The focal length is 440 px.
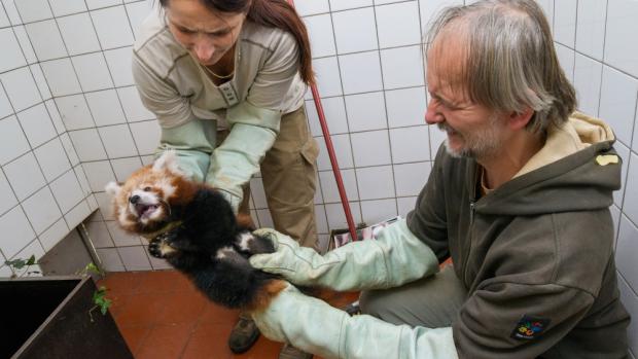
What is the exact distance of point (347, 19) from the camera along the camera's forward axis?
182cm

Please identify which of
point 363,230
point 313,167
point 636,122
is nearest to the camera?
point 636,122

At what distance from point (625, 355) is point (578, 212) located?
0.44 m

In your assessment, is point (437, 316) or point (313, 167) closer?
point (437, 316)

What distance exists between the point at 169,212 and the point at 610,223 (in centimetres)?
98

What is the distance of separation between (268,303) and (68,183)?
1.61m

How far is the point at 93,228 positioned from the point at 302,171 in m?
1.38

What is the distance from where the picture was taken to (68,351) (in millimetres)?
1274

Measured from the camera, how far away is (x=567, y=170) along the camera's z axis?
0.78 meters

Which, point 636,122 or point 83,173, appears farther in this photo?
point 83,173

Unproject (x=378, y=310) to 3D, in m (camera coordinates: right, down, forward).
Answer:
(0.16, 0.36, 1.23)

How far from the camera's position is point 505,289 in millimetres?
803

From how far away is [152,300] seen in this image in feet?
7.37

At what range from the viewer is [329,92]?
1979 mm

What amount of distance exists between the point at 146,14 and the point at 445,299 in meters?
1.64

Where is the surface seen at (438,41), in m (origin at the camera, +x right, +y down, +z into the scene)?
(0.22, -0.26, 0.82)

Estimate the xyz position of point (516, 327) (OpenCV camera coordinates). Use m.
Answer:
(0.36, 0.27, 0.81)

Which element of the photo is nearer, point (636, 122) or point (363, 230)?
point (636, 122)

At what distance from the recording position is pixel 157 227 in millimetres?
1151

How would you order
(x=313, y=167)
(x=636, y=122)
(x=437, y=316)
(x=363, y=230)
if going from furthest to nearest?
(x=363, y=230), (x=313, y=167), (x=437, y=316), (x=636, y=122)

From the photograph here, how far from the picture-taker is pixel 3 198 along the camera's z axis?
188 cm

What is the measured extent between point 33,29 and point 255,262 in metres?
1.67

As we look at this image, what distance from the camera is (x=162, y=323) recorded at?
6.81 ft
